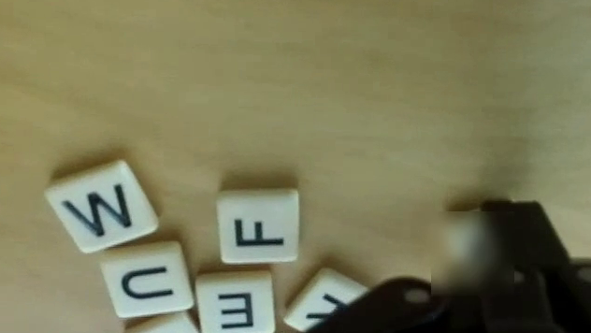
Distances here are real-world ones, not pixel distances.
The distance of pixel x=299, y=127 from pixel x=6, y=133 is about 62 mm.
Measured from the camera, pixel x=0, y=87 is 152 mm away.
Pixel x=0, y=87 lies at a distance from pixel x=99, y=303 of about 59 mm.
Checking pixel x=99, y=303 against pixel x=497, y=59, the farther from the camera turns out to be pixel x=99, y=303.
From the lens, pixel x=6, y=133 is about 157 mm away.
